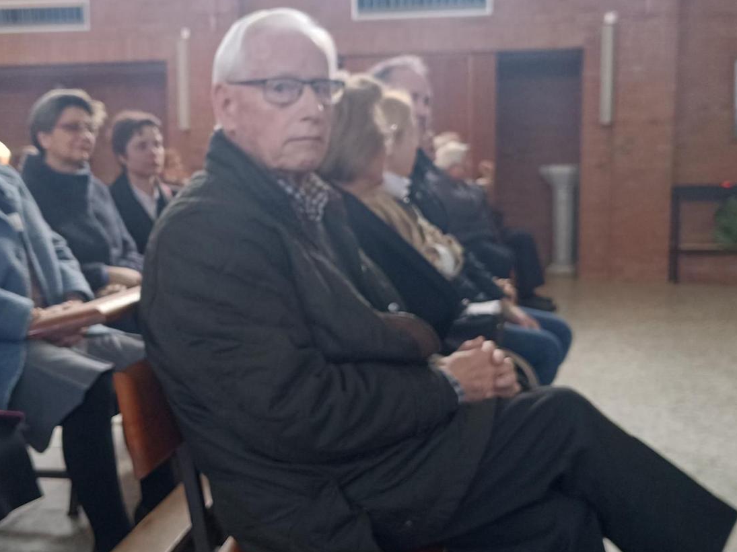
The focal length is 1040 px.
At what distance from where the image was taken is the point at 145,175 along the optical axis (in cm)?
426

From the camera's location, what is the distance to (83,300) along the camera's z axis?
3204mm

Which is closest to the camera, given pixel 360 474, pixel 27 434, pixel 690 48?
pixel 360 474

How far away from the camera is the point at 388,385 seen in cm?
174

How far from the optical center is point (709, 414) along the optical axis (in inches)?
173

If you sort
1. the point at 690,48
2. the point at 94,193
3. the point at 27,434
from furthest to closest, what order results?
1. the point at 690,48
2. the point at 94,193
3. the point at 27,434

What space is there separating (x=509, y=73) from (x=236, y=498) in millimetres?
9251

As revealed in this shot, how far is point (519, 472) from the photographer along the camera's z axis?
5.75 feet

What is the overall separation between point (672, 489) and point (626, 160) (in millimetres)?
8264

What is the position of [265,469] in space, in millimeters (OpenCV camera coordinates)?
(-172, 323, 1734)

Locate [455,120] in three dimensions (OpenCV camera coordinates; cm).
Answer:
(82, -147, 988)

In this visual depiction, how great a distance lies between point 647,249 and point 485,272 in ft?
21.0

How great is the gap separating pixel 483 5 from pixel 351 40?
127cm

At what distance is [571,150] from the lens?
420 inches

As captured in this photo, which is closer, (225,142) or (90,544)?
(225,142)

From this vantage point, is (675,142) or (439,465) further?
(675,142)

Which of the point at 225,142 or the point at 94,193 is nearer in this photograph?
the point at 225,142

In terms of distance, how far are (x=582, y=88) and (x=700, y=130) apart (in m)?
1.13

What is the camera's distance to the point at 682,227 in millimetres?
9722

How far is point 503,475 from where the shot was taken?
1.75 metres

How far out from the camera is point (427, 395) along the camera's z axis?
5.75 feet

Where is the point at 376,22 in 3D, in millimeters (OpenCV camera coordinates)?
(74, -2414, 9917)

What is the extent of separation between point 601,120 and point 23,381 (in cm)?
787
